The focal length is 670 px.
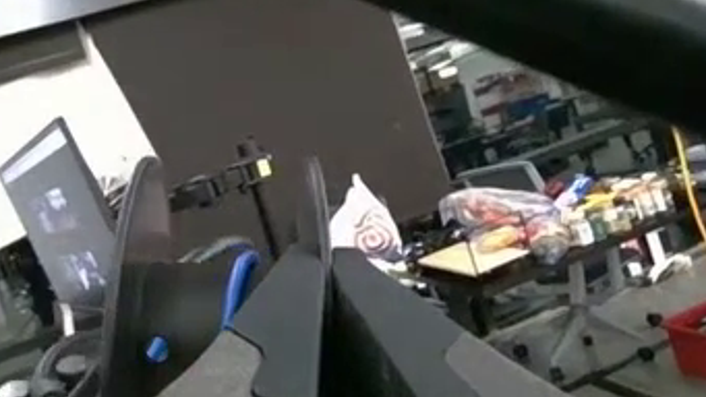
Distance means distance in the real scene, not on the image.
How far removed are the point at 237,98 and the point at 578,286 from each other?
183.2 cm

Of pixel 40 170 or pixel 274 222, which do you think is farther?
pixel 274 222

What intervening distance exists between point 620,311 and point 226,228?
202.5cm

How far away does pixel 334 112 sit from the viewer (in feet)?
11.278

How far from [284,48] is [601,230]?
5.912 feet

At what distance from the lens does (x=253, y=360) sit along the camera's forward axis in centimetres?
6.7

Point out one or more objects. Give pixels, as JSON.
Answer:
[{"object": "blue cord", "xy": [241, 282]}, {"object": "black ring", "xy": [139, 292]}]

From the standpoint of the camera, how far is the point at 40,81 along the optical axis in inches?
121.03

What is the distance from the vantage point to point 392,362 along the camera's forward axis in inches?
2.72

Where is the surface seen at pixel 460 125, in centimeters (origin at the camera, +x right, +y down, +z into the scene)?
(57.8, -41.2, 379.4)

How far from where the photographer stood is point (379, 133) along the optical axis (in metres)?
3.510

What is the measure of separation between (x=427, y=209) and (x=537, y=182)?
763mm

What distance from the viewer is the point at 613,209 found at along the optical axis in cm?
230.5

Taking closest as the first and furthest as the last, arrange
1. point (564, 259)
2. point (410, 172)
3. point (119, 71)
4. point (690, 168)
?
point (564, 259), point (690, 168), point (119, 71), point (410, 172)

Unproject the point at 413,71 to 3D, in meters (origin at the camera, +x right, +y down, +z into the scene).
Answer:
(0.305, -0.679, 3.587)

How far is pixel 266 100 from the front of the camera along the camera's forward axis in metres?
3.332

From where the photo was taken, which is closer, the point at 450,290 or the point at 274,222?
the point at 274,222

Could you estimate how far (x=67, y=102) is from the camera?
10.223 ft
